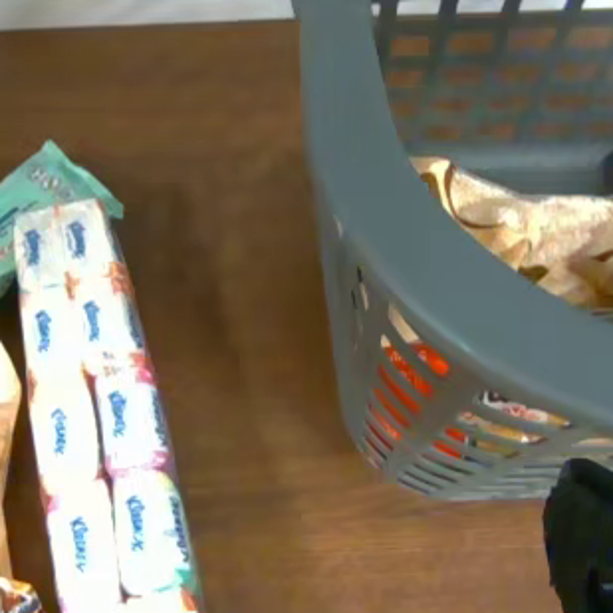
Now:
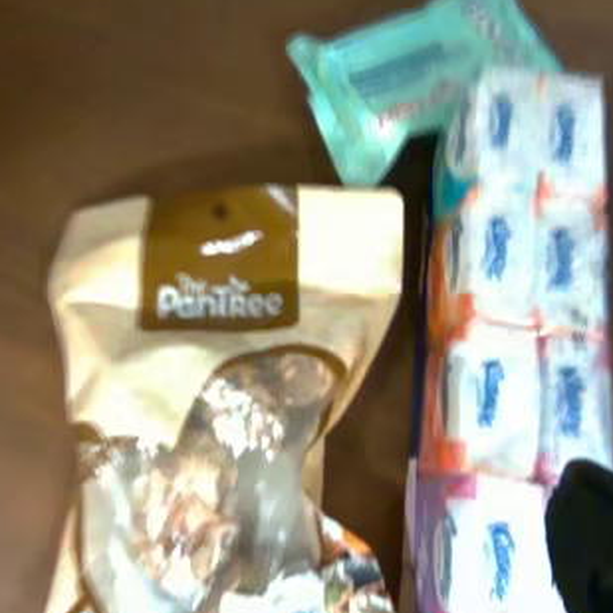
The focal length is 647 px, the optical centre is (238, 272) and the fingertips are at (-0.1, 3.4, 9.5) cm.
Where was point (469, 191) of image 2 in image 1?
[21, 301]
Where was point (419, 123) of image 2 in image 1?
[7, 265]
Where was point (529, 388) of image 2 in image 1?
[87, 416]
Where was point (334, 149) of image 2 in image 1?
out of view
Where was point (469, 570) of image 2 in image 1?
[61, 560]
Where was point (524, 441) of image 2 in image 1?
[88, 453]
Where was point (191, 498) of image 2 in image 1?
out of view
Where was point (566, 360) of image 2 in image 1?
[110, 387]
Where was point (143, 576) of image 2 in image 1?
out of view
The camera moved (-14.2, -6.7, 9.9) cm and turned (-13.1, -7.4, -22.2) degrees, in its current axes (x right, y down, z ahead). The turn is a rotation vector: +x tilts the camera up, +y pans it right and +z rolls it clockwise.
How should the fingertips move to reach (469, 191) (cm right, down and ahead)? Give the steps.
In image 1: (21, 301)
Lens distortion: small
Corrected for the turn = (21, 301) rotated by (13.1, 7.4, 22.2) degrees = (137, 88)
Disparity in x = 137 - 469 = -332 px
Pixels from centre = 137 - 238 = -101 px
Depth = (focal length · move right - pixels from centre · move ahead) / disparity = (647 · (-14.2) - (-101) · 9.9) / (-332) = (-9187.4 - (-999.9)) / (-332) = -8187.5 / (-332) = 24.7 cm
Right of the camera = (x - centre x) · depth / focal length = (469 - 238) · 24.7 / 647 = 8.8 cm
Down from the camera = (y - centre y) · depth / focal length = (191 - 272) · 24.7 / 647 = -3.1 cm
From the fingertips = (right, down, depth) - fingertips = (8.8, -3.1, 24.7) - (-0.1, 3.4, 9.5) = (8.9, -6.5, 15.2) cm
If I closed now, would that point be between the fingertips? no
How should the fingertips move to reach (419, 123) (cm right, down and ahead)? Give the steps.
In image 1: (7, 265)
Lens distortion: small
Corrected for the turn = (7, 265) rotated by (13.1, 7.4, 22.2) degrees = (136, 48)
Disparity in x = 136 - 419 = -283 px
Pixels from centre = 136 - 238 = -102 px
Depth = (focal length · move right - pixels from centre · move ahead) / disparity = (647 · (-14.2) - (-102) · 9.9) / (-283) = (-9187.4 - (-1009.8)) / (-283) = -8177.6 / (-283) = 28.9 cm
Right of the camera = (x - centre x) · depth / focal length = (419 - 238) · 28.9 / 647 = 8.1 cm
Down from the camera = (y - centre y) · depth / focal length = (123 - 272) · 28.9 / 647 = -6.7 cm
From the fingertips = (right, down, depth) - fingertips = (8.1, -6.7, 28.9) - (-0.1, 3.4, 9.5) = (8.2, -10.1, 19.4) cm
If I closed now, would that point be between the fingertips? no
